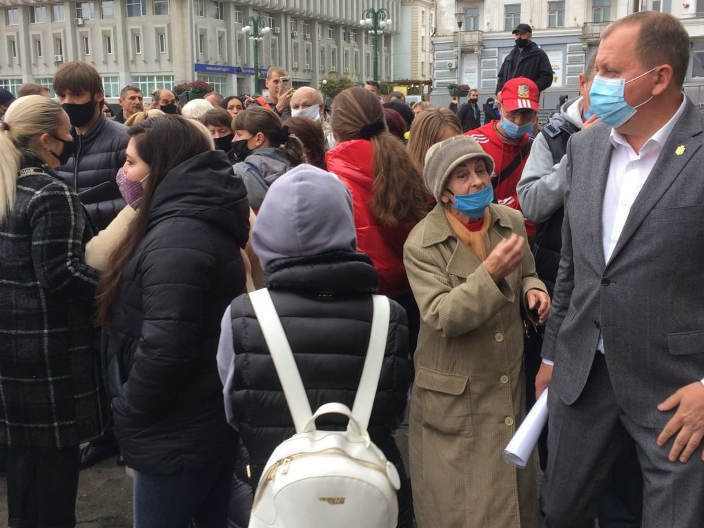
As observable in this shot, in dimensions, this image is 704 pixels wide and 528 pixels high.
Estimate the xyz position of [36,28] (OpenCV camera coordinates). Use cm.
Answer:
(-2787, -2084, 6159)

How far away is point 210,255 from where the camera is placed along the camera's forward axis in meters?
2.47

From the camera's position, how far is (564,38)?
134ft

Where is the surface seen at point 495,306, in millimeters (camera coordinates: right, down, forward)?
(546, 159, 2647)

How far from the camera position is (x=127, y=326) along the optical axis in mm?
2575

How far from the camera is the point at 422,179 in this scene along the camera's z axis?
3779 mm

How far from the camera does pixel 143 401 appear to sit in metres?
2.42

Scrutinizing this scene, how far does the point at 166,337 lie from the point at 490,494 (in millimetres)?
1451

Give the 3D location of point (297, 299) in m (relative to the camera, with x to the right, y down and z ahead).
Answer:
(-0.17, 0.11, 2.17)

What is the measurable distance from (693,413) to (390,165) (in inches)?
80.3

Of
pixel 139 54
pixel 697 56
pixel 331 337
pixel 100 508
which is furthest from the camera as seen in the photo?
pixel 139 54

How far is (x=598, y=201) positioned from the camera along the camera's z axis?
238 cm

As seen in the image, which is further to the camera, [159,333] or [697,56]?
[697,56]

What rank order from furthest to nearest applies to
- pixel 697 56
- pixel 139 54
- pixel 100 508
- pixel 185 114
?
pixel 139 54
pixel 697 56
pixel 185 114
pixel 100 508

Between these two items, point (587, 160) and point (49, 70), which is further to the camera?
point (49, 70)

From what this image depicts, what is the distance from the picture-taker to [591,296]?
2.38m

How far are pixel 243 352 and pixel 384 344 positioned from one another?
44cm

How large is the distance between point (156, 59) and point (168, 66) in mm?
1315

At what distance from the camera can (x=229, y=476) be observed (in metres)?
2.93

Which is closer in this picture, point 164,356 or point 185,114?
point 164,356

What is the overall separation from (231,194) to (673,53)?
160 cm

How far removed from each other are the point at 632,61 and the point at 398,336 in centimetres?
117

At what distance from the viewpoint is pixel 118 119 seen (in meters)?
8.97
